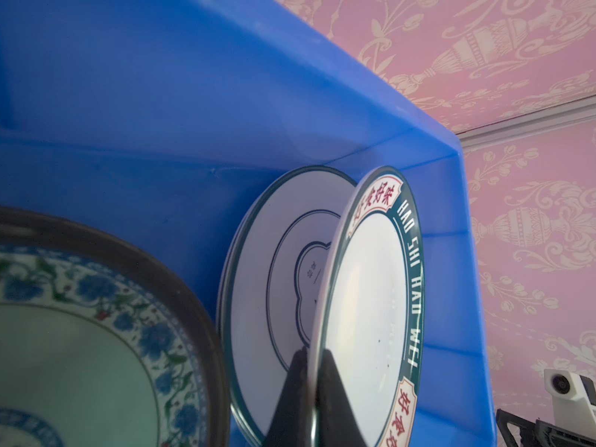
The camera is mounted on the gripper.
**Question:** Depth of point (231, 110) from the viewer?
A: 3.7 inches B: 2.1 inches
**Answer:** A

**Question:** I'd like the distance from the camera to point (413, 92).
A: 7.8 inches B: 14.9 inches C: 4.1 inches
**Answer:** B

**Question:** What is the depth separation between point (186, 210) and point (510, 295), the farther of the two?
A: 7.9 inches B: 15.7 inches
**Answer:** B

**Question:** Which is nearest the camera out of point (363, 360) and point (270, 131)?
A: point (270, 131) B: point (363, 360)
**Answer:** A

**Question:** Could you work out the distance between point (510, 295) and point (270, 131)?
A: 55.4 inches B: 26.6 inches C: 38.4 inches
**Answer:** B

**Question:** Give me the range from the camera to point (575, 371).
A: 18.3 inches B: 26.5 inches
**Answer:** A

